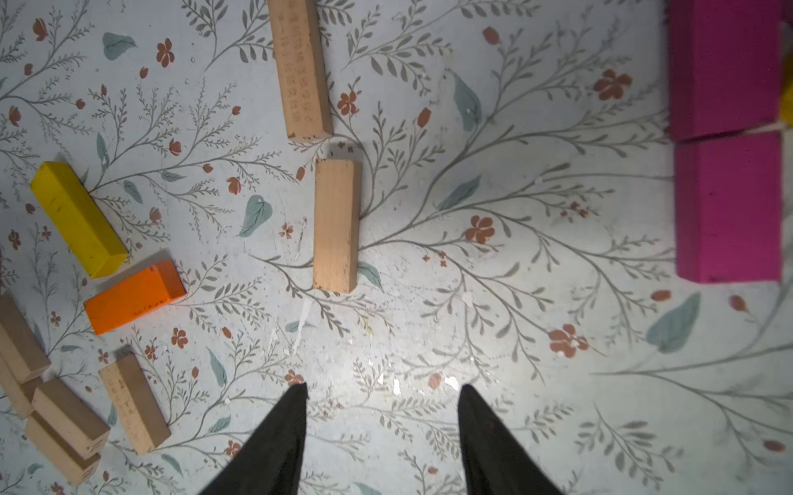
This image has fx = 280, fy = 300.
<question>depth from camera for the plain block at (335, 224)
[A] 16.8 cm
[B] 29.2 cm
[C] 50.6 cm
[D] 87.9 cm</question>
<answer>[A]</answer>
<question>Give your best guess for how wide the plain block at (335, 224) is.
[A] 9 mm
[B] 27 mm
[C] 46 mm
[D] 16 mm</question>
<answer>[B]</answer>
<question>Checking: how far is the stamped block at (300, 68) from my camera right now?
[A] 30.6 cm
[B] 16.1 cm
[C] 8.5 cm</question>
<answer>[B]</answer>
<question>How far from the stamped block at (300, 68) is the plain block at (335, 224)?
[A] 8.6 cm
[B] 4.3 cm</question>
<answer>[A]</answer>
